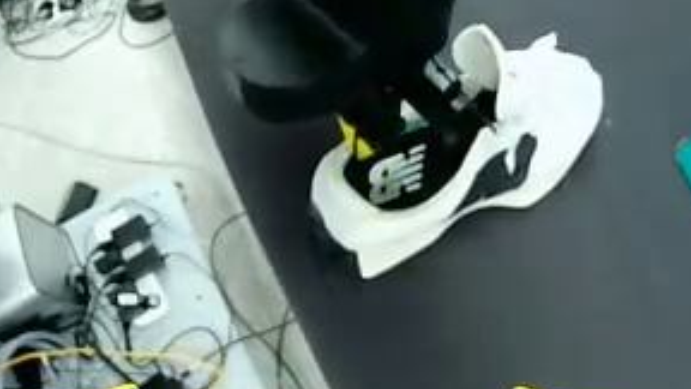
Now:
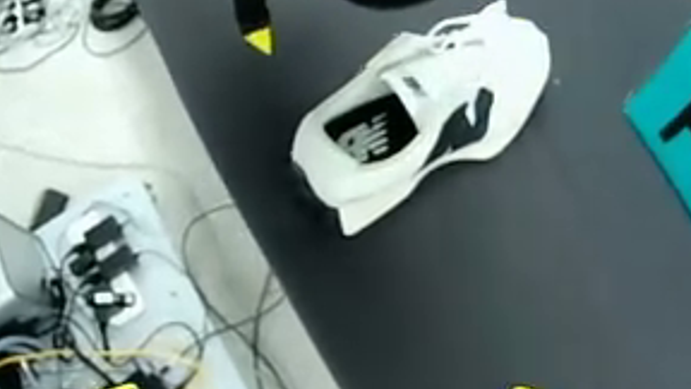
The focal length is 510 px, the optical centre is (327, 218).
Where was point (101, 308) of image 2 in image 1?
[125, 308]
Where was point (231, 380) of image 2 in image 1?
[252, 388]
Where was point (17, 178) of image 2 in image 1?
[47, 169]
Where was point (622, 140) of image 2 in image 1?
[672, 190]
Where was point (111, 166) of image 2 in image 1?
[142, 162]
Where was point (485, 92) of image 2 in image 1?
[528, 138]
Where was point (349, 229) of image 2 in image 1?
[367, 272]
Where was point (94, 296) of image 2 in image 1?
[118, 296]
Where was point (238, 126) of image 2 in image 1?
[262, 150]
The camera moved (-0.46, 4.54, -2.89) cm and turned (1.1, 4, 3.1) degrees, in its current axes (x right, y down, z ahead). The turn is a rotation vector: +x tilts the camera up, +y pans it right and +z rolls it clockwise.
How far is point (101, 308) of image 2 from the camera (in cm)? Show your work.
Same point in image 1: (125, 308)
Lens distortion: too large to triangulate
Depth: about 102.8 cm
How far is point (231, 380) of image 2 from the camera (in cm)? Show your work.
Same point in image 1: (252, 388)
Lens distortion: too large to triangulate
Depth: about 104.1 cm
